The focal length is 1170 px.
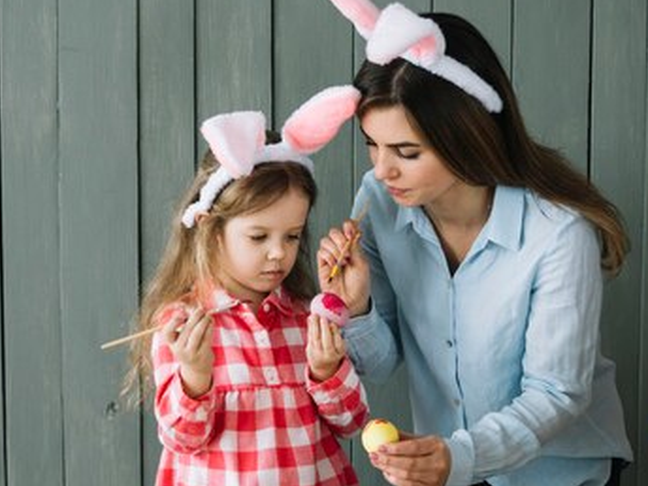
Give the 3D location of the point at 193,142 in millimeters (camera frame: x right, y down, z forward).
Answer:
(-285, -219, 2574)

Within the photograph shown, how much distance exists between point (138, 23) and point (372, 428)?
3.98 feet

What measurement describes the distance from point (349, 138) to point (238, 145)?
0.60 m

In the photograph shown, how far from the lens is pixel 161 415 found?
2.04 m

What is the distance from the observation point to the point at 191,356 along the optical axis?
194 centimetres

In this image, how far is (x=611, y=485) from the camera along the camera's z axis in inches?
88.4

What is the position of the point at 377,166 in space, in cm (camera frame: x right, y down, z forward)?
(9, -13, 206)

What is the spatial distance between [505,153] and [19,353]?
1173 mm

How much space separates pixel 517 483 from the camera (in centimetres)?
220

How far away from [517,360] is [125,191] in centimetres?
95

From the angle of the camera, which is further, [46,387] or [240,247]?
[46,387]

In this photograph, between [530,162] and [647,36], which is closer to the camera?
[530,162]

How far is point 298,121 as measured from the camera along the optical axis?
2.08 meters

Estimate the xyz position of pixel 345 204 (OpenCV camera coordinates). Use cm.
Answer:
(5, -9, 259)

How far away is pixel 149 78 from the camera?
8.42 ft

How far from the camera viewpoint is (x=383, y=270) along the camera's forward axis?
2348mm

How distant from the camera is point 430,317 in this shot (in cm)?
225

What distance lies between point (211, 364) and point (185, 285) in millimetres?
268

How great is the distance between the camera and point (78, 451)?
8.55 feet

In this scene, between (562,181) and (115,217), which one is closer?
(562,181)

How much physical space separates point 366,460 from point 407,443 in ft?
2.99
